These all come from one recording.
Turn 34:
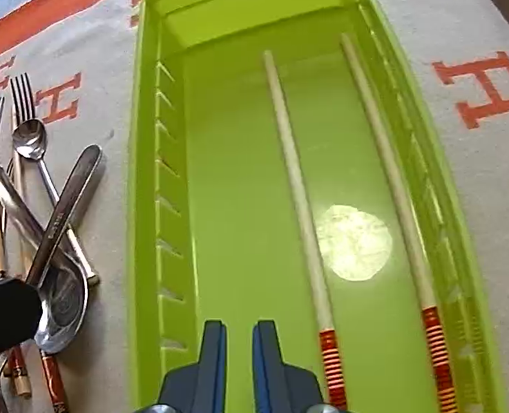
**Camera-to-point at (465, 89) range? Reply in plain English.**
The point at (465, 89) sits 18.9 centimetres from the camera.

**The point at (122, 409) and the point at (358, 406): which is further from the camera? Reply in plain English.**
Between the point at (122, 409) and the point at (358, 406), the object deeper in the scene is the point at (122, 409).

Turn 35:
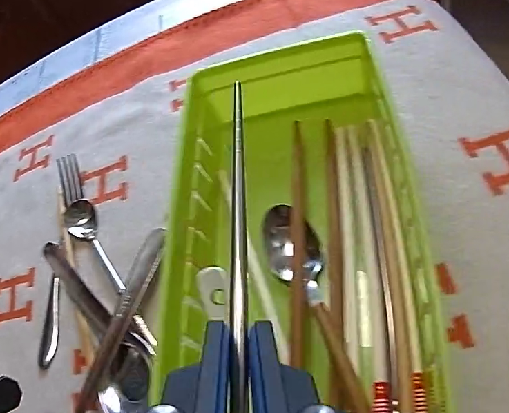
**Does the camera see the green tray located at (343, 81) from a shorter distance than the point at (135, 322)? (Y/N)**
N

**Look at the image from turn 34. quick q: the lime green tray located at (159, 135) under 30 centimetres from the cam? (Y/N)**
Y

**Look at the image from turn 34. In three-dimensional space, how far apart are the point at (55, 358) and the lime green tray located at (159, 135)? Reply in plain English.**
The estimated distance from the lime green tray located at (159, 135) to the point at (55, 358) is 12.8 centimetres.

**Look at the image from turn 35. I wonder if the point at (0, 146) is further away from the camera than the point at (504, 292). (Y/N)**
Y

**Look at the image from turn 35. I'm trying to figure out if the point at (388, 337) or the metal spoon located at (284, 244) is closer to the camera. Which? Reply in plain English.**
Between the point at (388, 337) and the metal spoon located at (284, 244), the one that comes first in depth is the point at (388, 337).

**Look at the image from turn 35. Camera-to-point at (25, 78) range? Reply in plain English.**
In camera coordinates, the point at (25, 78) has a depth of 49.4 centimetres.

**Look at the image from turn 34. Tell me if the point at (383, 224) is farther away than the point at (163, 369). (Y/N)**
Y

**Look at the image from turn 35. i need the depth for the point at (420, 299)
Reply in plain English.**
From where the picture was taken, the point at (420, 299) is about 16.9 centimetres away.

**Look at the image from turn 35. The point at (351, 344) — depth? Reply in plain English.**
The z-distance from the camera to the point at (351, 344) is 18.2 centimetres.

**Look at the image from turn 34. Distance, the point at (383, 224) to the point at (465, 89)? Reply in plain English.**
As the crow flies, the point at (383, 224) to the point at (465, 89) is 8.7 centimetres.

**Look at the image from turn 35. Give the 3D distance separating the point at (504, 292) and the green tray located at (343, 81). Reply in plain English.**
Measured in 3D, the distance from the point at (504, 292) to the green tray located at (343, 81) is 16.2 centimetres.

